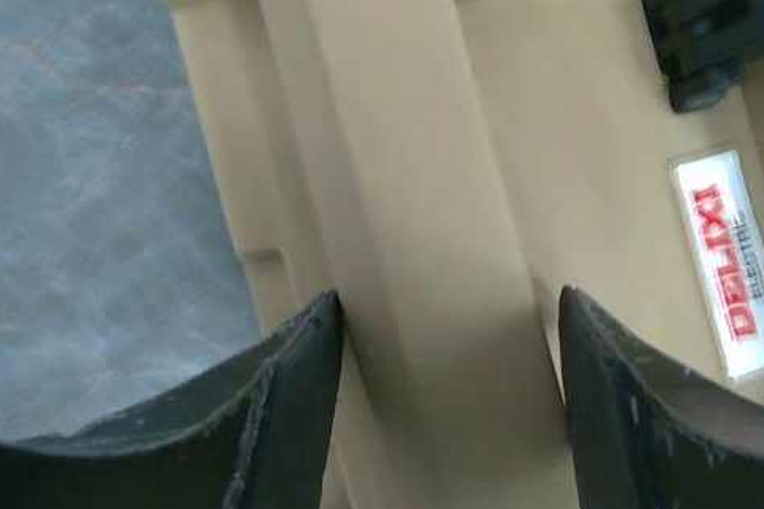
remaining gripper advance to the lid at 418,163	1.2 cm
